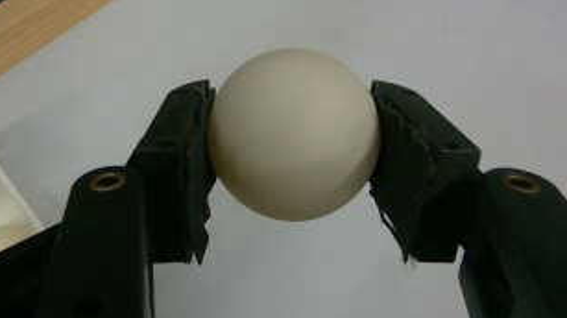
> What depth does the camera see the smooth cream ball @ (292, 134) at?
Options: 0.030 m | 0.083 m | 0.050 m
0.083 m
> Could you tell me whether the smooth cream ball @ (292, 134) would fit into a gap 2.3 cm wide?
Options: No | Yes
No
